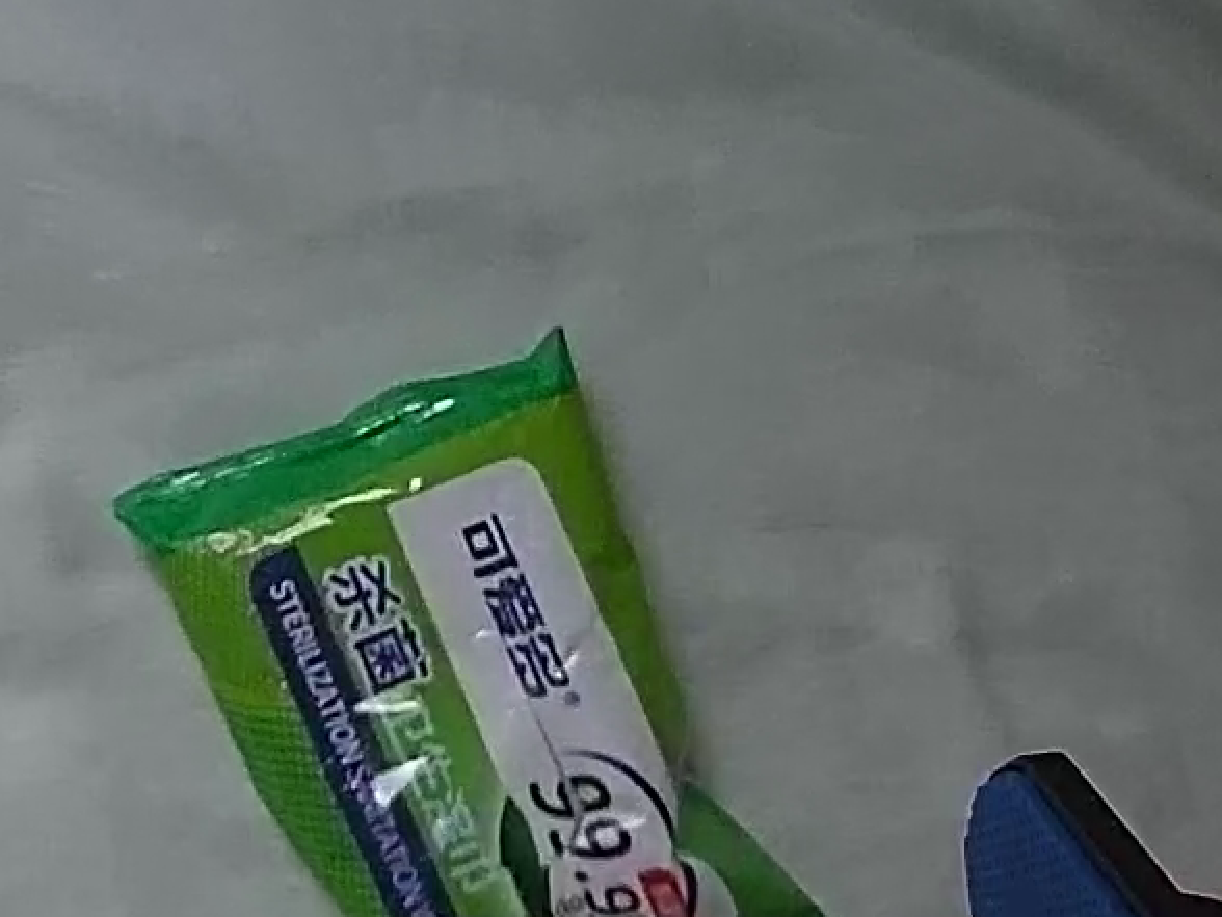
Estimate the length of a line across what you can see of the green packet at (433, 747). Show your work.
Actual span ≈ 6.9 cm
Edges: (275, 817), (662, 648)
Span in pixels = sqrt((662 - 275)^2 + (817 - 648)^2) = 422 px
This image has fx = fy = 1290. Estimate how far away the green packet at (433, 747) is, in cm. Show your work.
Depth = focal length * actual span / span in pixels = 1290 * 6.9 / 422 = 21.1 cm
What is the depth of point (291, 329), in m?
0.231
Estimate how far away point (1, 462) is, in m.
0.221
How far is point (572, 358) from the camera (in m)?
0.233
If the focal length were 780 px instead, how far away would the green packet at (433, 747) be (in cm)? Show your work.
Depth = focal length * actual span / span in pixels = 780 * 6.9 / 422 = 12.8 cm
